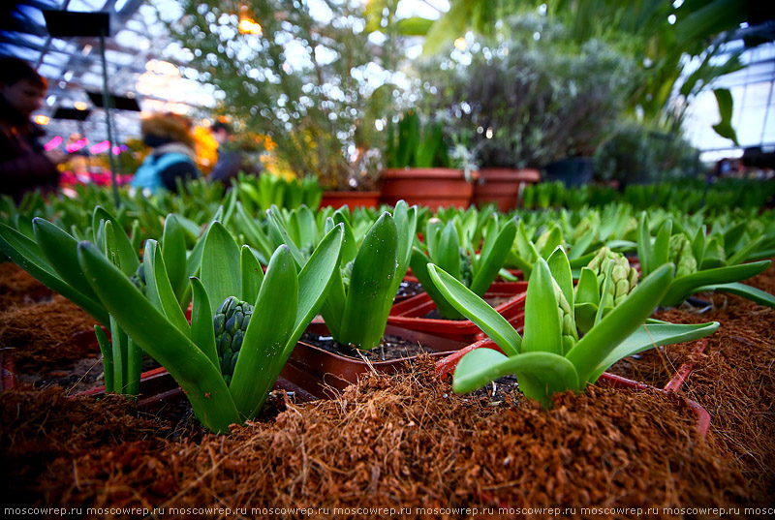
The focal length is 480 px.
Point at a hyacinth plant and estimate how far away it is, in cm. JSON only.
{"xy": [559, 334], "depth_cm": 19.3}
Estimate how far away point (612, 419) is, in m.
0.174
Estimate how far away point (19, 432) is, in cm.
17.5
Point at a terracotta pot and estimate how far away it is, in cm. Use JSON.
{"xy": [604, 379], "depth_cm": 22.3}
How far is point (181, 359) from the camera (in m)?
0.185
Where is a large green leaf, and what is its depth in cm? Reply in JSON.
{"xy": [265, 335], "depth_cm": 20.0}
